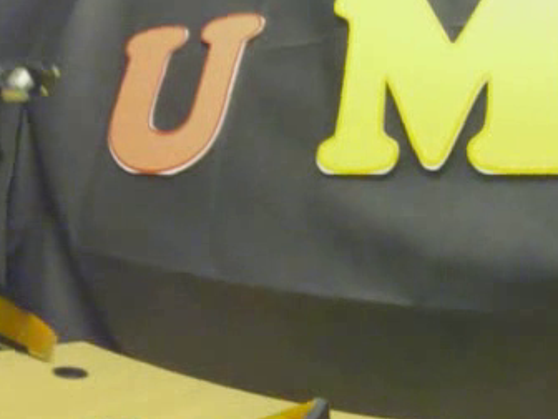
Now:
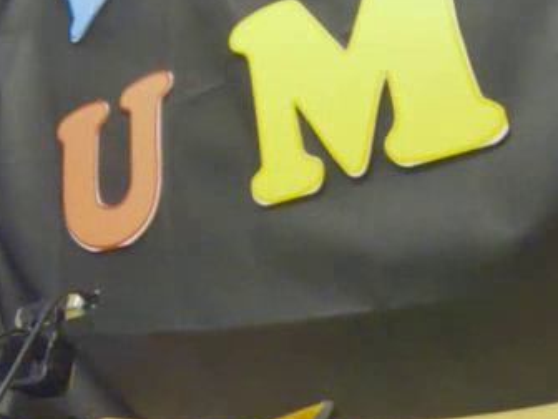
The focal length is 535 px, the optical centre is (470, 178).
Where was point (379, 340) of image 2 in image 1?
[403, 336]
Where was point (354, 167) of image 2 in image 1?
[431, 159]
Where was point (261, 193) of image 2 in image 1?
[326, 161]
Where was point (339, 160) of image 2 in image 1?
[417, 149]
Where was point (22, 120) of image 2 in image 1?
[95, 25]
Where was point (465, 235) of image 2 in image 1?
[523, 255]
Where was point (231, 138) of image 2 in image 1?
[310, 98]
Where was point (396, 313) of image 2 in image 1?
[429, 314]
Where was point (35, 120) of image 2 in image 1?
[108, 28]
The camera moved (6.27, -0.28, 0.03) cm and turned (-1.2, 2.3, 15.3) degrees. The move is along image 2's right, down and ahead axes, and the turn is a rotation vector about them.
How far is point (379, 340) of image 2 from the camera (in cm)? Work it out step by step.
Same point in image 1: (403, 336)
Lens distortion: too large to triangulate
Depth ≈ 60.5 cm
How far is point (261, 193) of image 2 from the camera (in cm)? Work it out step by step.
Same point in image 1: (326, 161)
Lens distortion: too large to triangulate
Depth ≈ 65.9 cm
